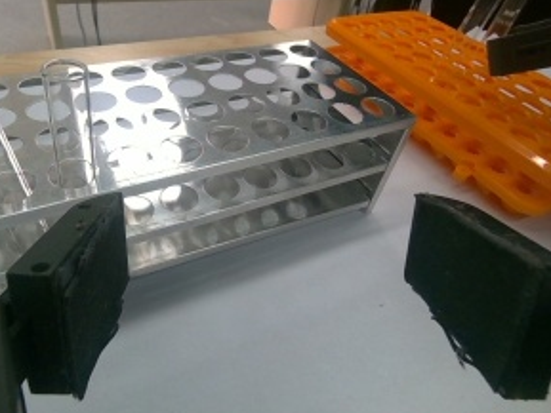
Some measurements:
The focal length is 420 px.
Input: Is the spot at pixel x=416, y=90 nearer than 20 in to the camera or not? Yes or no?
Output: Yes
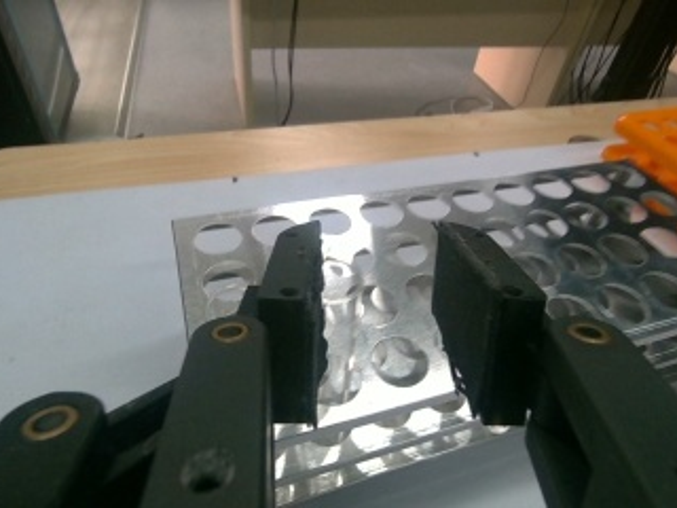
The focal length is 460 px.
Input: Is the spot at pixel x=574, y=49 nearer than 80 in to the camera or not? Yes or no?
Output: Yes
